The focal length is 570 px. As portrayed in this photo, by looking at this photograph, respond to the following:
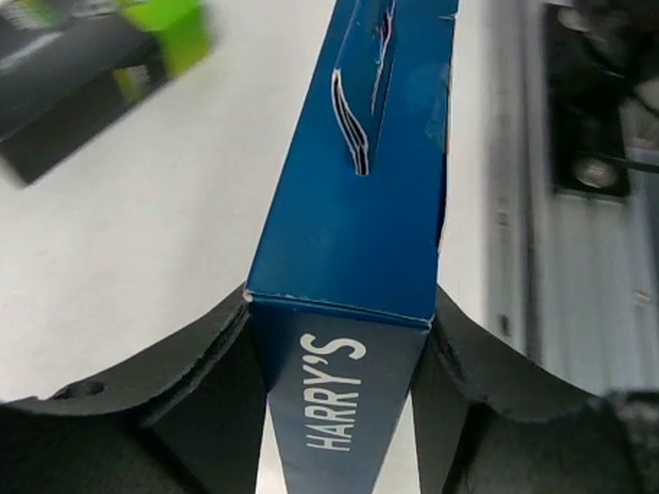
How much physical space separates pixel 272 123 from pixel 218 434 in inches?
14.94

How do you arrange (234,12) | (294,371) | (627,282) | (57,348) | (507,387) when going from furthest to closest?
1. (234,12)
2. (627,282)
3. (57,348)
4. (294,371)
5. (507,387)

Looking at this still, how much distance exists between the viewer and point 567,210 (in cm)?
43.4

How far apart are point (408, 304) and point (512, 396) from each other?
32mm

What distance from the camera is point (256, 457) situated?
120mm

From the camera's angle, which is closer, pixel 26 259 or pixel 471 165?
pixel 26 259

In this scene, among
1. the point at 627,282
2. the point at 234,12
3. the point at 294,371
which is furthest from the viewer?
the point at 234,12

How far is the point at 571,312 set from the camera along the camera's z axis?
0.403 metres

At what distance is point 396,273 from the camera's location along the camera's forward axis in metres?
0.103

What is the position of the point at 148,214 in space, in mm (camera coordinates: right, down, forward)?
(-128, -23, 410)

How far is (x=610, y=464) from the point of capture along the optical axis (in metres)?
0.036

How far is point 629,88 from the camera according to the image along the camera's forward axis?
0.420 meters

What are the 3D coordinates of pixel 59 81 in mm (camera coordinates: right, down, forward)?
(-180, -111, 383)

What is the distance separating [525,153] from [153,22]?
12.02 inches

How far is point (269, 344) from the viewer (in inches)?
4.51

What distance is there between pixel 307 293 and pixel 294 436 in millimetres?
70

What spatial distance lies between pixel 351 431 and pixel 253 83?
0.367 metres

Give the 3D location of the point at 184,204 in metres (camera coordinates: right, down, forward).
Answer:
(-0.104, -0.031, 0.414)

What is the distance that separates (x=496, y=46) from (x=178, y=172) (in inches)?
11.87

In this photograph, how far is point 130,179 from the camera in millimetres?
419

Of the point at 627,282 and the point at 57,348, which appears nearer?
the point at 57,348

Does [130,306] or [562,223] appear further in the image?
[562,223]

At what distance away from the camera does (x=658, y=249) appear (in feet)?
1.399
